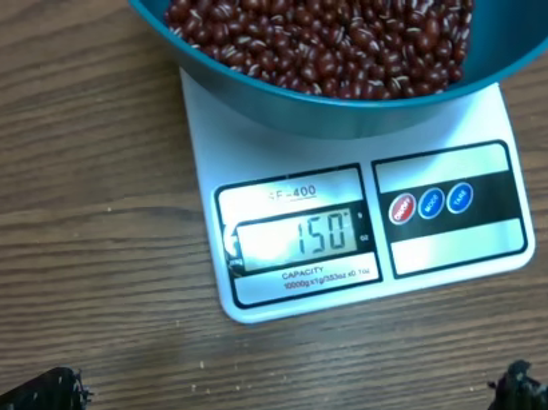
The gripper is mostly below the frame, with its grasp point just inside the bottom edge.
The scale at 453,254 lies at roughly 203 mm from the camera.
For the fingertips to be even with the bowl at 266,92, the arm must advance 53 mm.
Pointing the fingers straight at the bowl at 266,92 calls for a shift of 7 mm left and 57 mm up.
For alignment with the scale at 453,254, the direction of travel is right.
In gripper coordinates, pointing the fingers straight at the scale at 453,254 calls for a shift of 74 mm right and 22 mm down.
